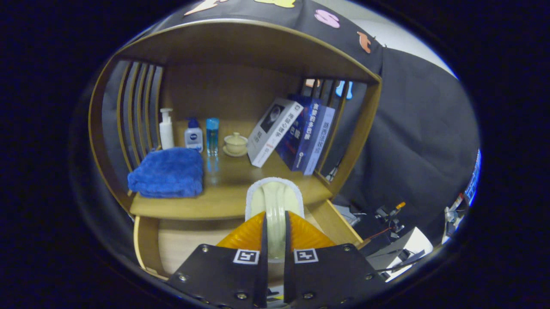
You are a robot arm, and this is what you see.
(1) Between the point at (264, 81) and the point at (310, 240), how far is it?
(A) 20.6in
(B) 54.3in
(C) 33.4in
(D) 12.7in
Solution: (A)
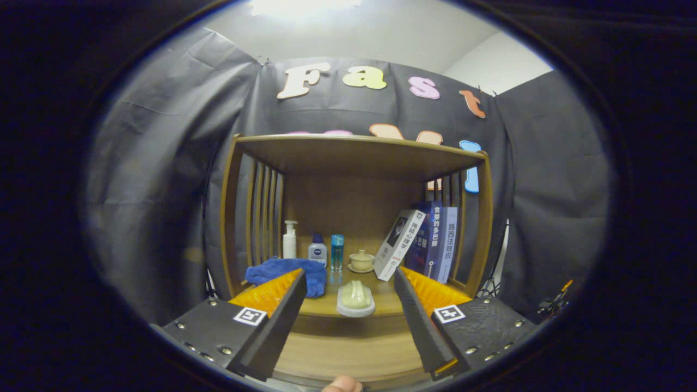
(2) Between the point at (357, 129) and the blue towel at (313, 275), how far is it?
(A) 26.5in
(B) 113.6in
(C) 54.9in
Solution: (A)
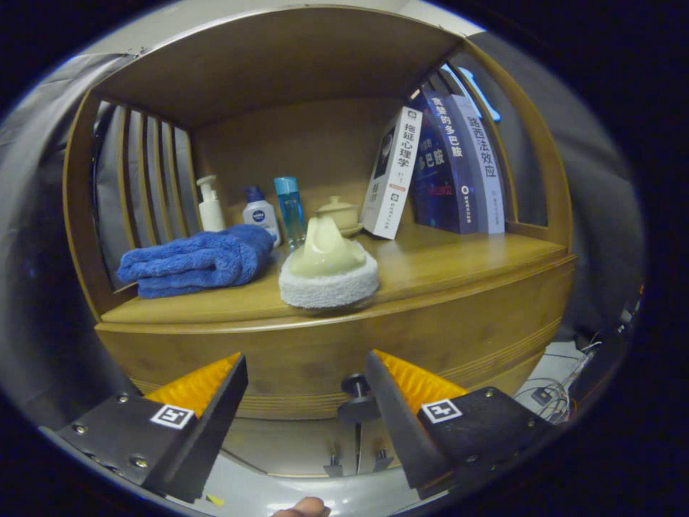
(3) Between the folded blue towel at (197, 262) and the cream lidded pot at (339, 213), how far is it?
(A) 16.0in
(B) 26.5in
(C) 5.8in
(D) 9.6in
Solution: (D)
